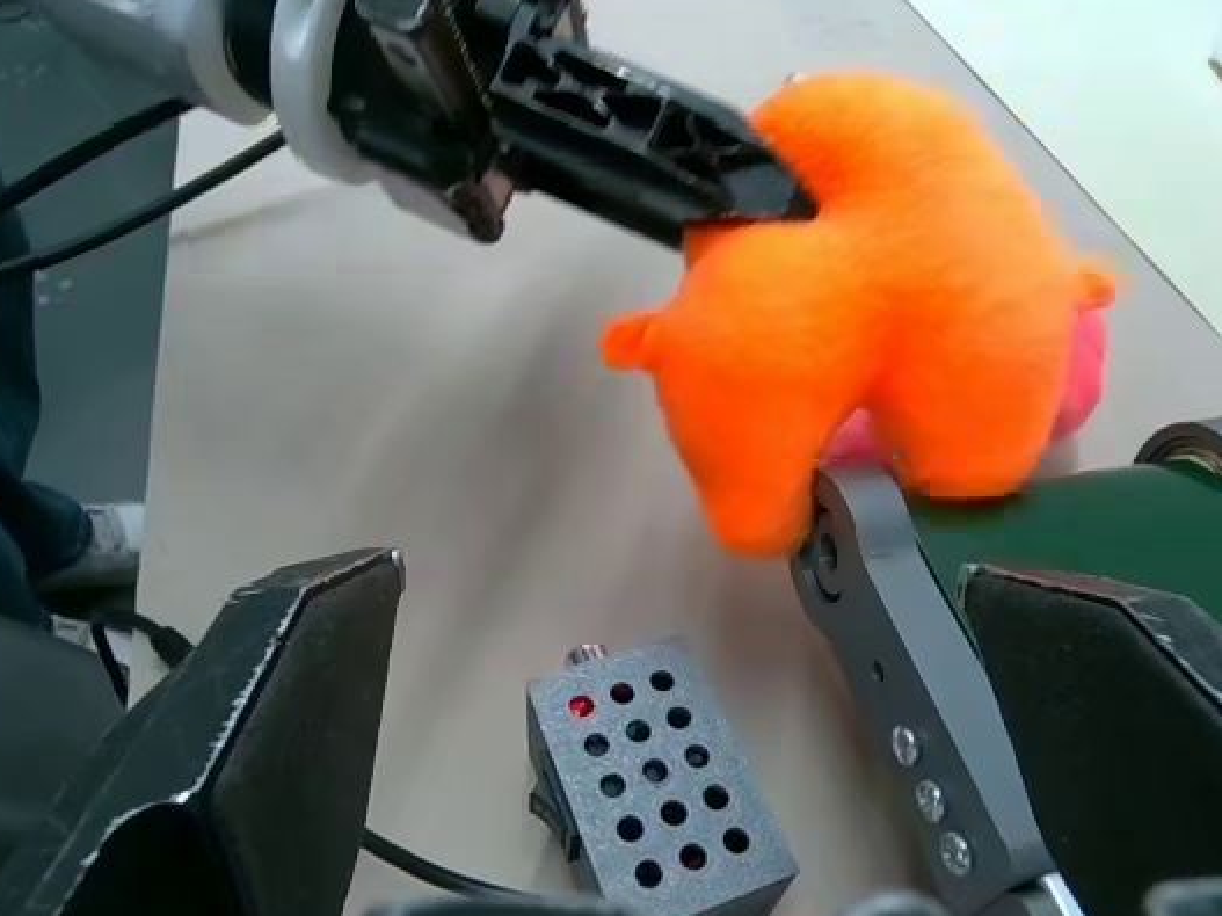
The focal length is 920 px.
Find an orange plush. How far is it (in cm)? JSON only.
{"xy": [924, 307], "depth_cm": 17.9}
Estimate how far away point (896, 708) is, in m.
0.184
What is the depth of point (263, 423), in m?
0.288
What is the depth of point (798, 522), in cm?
20.2
